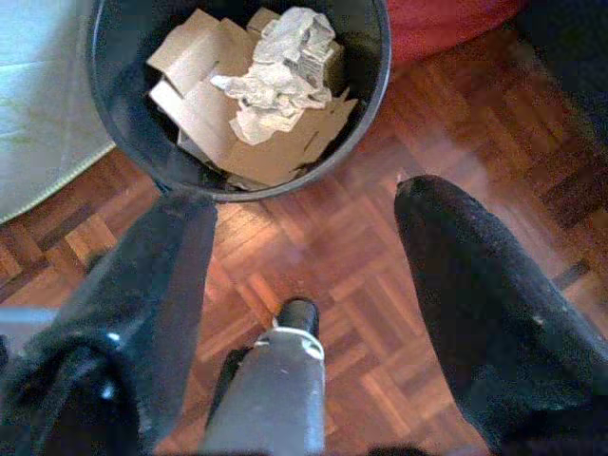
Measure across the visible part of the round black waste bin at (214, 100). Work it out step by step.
Actual size ≈ 27.3 cm
Edge pixels: (95, 100), (381, 100)
Size in pixels = 381 − 95 = 286 px
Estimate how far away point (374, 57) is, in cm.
36.7
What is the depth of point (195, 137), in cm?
46.5
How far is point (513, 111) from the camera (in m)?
0.626
